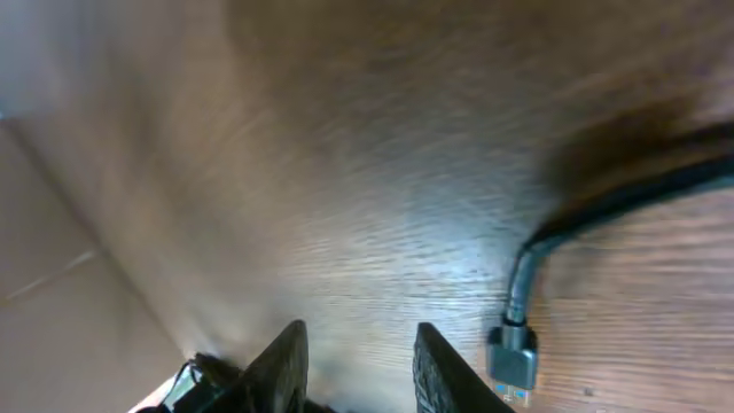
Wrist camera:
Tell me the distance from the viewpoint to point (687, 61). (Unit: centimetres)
6.2 centimetres.
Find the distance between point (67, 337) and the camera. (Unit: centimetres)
92.5 centimetres.
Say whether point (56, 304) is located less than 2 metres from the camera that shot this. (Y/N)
Y.
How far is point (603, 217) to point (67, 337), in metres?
1.206 metres.
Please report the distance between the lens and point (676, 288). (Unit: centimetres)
8.2 centimetres.
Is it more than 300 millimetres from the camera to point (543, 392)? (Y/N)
N.
